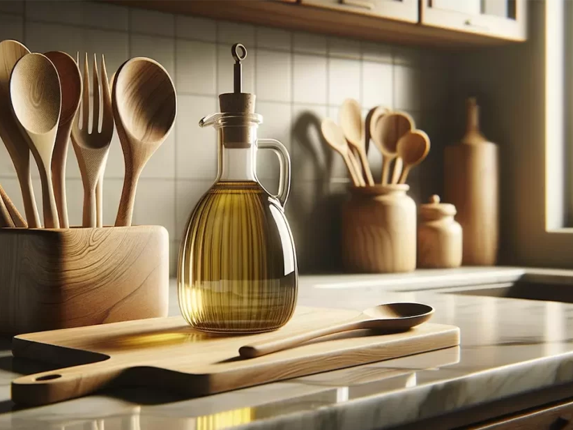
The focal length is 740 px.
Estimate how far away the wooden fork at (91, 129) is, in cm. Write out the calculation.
Edge pixels: (102, 56), (82, 226)
True size parallel to the image plane ≈ 20.0 cm
Size in the image = √((102 − 82)² + (226 − 56)²) = 171 px
Distance = focal length × true size / size in the image = 740 × 20.0 / 171 = 86.5 cm
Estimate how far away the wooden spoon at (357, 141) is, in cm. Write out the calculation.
Edge pixels: (352, 98), (367, 185)
True size parallel to the image plane ≈ 22.9 cm
Size in the image = √((367 − 352)² + (185 − 98)²) = 88 px
Distance = focal length × true size / size in the image = 740 × 22.9 / 88 = 192.6 cm
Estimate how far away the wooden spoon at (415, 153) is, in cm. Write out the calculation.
Edge pixels: (430, 141), (396, 183)
True size parallel to the image plane ≈ 13.8 cm
Size in the image = √((430 − 396)² + (183 − 141)²) = 54 px
Distance = focal length × true size / size in the image = 740 × 13.8 / 54 = 189.1 cm
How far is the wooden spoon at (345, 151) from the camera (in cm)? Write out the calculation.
Edge pixels: (324, 119), (361, 186)
True size parallel to the image plane ≈ 19.5 cm
Size in the image = √((361 − 324)² + (186 − 119)²) = 77 px
Distance = focal length × true size / size in the image = 740 × 19.5 / 77 = 187.4 cm
